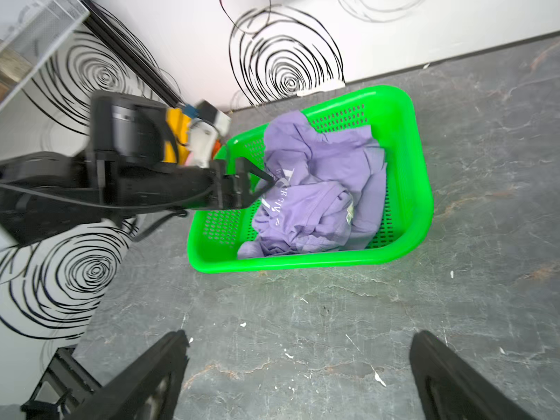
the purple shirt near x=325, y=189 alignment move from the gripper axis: Right 4.0 cm, then down 5.2 cm
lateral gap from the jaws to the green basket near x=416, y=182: Right 13.3 cm
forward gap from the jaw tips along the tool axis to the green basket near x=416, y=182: 19.2 cm
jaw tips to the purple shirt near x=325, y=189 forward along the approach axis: 28.4 cm
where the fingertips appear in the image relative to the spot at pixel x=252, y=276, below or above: Below
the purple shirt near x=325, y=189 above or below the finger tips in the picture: Above
